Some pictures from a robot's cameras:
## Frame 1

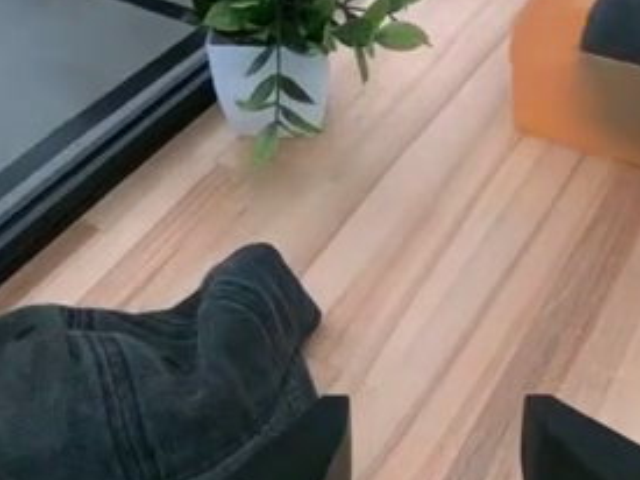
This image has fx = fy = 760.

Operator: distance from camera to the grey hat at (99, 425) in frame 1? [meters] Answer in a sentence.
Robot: The distance between the lens and the grey hat at (99, 425) in frame 1 is 0.271 m.
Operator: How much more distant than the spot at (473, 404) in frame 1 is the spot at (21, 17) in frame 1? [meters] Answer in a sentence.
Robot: The offset in depth of the spot at (21, 17) in frame 1 relative to the spot at (473, 404) in frame 1 is 1.968 m.
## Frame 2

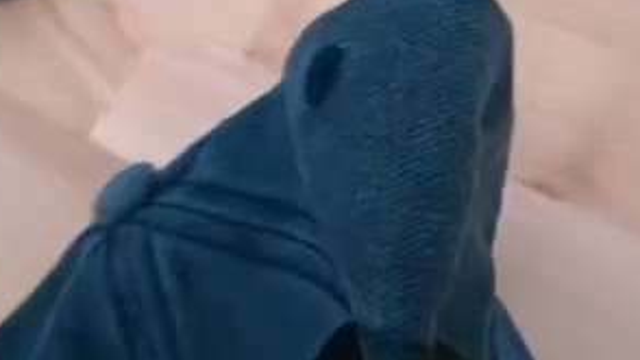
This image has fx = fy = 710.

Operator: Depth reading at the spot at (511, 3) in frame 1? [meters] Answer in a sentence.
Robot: The camera depth at the spot at (511, 3) in frame 1 is 0.576 m.
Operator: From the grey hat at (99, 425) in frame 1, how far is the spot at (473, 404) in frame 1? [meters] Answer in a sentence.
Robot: The segment joining the grey hat at (99, 425) in frame 1 and the spot at (473, 404) in frame 1 has a length of 0.162 m.
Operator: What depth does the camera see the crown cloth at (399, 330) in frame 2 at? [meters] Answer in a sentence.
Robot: The crown cloth at (399, 330) in frame 2 has a depth from the camera of 0.089 m.
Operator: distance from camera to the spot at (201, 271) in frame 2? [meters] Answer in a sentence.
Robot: The z-distance from the camera to the spot at (201, 271) in frame 2 is 0.134 m.
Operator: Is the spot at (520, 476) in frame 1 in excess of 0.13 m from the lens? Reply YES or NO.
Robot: YES
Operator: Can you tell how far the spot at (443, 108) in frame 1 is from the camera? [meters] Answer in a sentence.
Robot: From where the picture was taken, the spot at (443, 108) in frame 1 is about 0.489 m away.
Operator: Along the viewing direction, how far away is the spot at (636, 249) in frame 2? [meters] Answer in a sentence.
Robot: The depth of the spot at (636, 249) in frame 2 is 0.177 m.
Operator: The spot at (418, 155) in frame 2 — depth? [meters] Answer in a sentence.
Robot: The camera depth at the spot at (418, 155) in frame 2 is 0.097 m.
